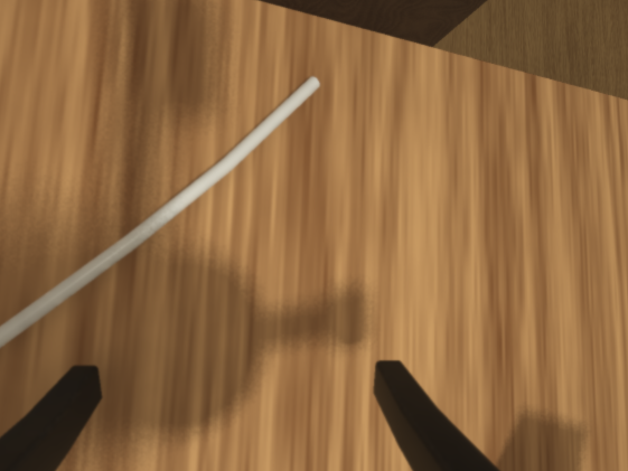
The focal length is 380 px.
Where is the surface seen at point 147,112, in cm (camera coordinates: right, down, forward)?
(-6.7, -4.9, 14.5)

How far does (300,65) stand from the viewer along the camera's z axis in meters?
0.175

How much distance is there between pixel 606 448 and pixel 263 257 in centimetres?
21.4

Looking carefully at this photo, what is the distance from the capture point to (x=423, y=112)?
20.0 cm

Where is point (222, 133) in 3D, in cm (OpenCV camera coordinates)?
(-3.9, -4.3, 15.6)

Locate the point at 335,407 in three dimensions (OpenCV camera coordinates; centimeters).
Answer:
(0.8, 7.4, 16.2)

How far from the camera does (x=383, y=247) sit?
181 mm

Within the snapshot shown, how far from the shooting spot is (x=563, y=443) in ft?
0.688

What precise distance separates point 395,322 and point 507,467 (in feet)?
0.304

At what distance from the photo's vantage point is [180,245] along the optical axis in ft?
0.473

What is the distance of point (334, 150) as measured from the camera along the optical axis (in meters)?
0.177

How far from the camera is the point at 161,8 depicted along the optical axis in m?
0.152

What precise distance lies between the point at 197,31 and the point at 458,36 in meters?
1.341

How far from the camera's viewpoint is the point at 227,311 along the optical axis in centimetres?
14.8

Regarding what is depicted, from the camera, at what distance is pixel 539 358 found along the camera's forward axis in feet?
0.689
